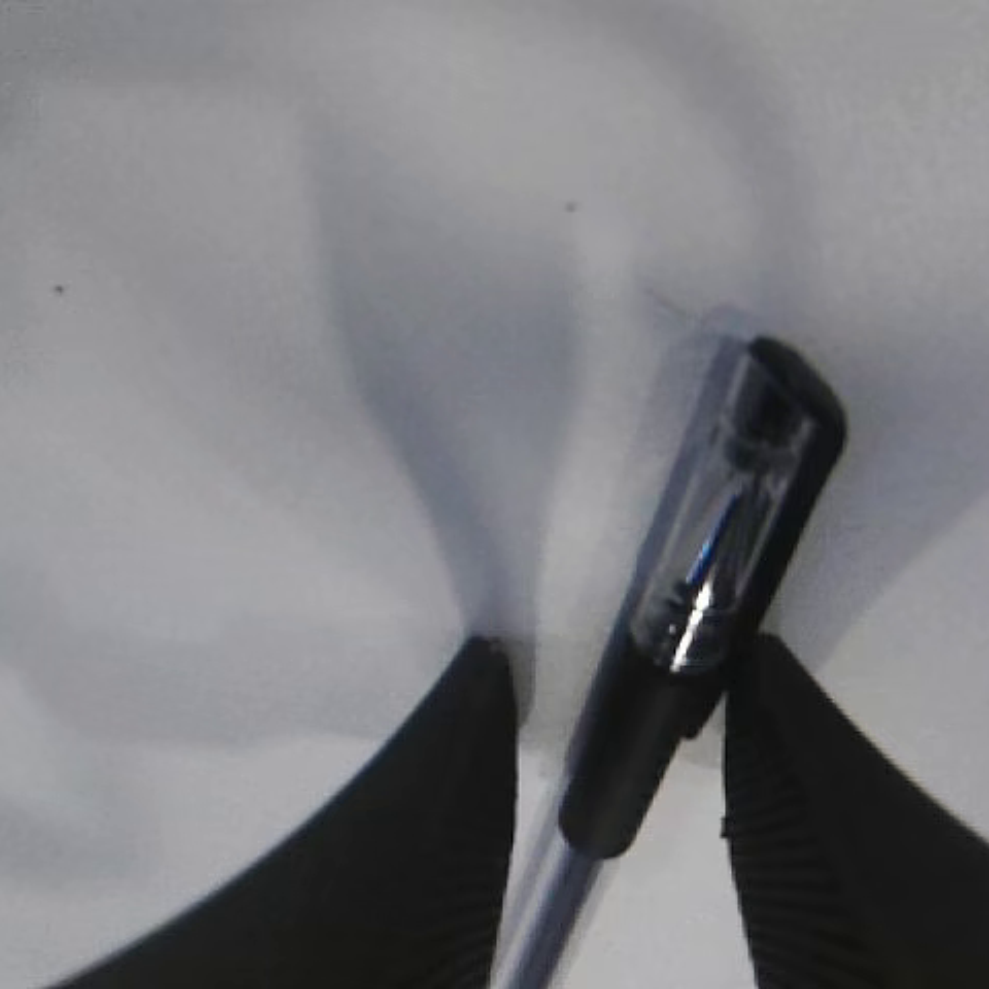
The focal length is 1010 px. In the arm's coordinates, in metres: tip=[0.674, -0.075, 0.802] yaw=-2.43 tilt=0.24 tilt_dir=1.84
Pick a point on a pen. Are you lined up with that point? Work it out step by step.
Pen: pixel (691, 619)
Where the gripper would land: (614, 669)
Gap right in the picture ≈ 0.009 m
Gap up in the picture ≈ 0.013 m
Picture right, in the arm's axes = (cos(yaw), sin(yaw)) = (cos(-2.43), sin(-2.43)) = (-0.757, -0.653)
Picture up, in the arm's axes = (-sin(yaw), cos(yaw)) = (0.653, -0.757)
Move = gap right × picture right + gap up × picture up = 0.009 × (-0.757, -0.653) + 0.013 × (0.653, -0.757) = (0.002, -0.016) m
Goal = tip + move = (0.674, -0.075) + (0.002, -0.016) = (0.676, -0.091) m
Length of the move = √(0.002² + (-0.016)²) = 0.016 m
Lined up (within 0.02 m)? 0.016 < 0.02, so yes
